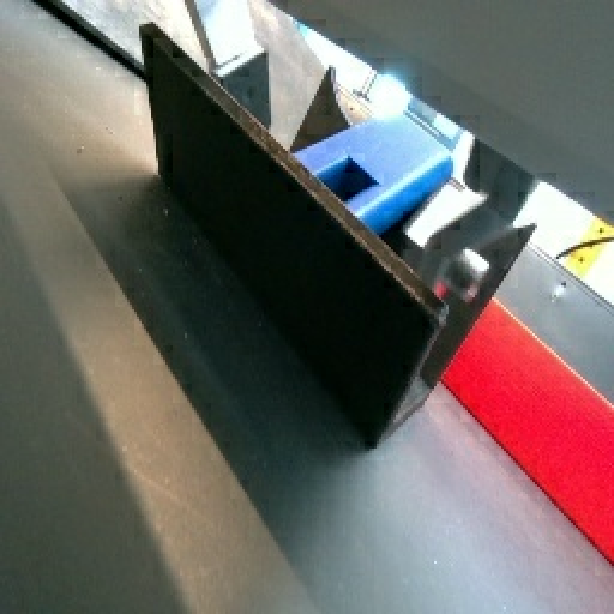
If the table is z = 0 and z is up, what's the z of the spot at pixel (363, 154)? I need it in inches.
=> 2.1 inches
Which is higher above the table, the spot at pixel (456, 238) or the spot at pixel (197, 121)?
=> The spot at pixel (456, 238)
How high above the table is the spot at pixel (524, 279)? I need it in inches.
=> 4.0 inches
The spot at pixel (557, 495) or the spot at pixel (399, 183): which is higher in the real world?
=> The spot at pixel (399, 183)
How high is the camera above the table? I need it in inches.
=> 1.6 inches
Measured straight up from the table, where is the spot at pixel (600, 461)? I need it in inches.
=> 1.1 inches
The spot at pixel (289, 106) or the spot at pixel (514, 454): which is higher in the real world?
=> The spot at pixel (289, 106)
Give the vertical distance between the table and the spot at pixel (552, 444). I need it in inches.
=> 0.7 inches
